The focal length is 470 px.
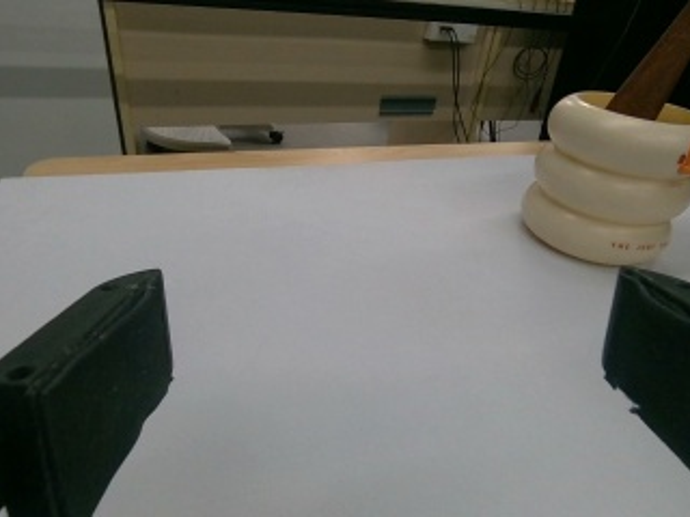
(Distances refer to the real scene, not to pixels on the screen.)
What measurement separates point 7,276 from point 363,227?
0.721ft

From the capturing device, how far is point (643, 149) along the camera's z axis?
281mm

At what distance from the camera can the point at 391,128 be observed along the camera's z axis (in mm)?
1615

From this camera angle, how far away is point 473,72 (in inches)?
62.43

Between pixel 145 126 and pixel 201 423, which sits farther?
pixel 145 126

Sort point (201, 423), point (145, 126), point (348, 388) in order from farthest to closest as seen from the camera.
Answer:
1. point (145, 126)
2. point (348, 388)
3. point (201, 423)

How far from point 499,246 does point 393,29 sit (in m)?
1.277

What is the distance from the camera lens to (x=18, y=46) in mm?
1087

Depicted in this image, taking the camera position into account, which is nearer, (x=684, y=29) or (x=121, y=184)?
(x=684, y=29)

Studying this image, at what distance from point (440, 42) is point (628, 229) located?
1364mm

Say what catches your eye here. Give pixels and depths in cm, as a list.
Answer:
- cup (611, 184): 29.8 cm
- brush handle (660, 59): 30.6 cm

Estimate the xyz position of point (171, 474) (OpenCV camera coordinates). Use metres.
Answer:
(-0.064, 0.079, 0.169)

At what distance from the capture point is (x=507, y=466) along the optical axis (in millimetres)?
186

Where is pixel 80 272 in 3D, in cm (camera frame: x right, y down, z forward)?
(-15.1, 0.8, 26.3)

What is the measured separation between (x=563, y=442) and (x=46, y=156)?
1.413 metres

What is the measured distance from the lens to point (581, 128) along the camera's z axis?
29.9 centimetres

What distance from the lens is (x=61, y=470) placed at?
0.059m

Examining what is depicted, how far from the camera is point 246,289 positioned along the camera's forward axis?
265 mm
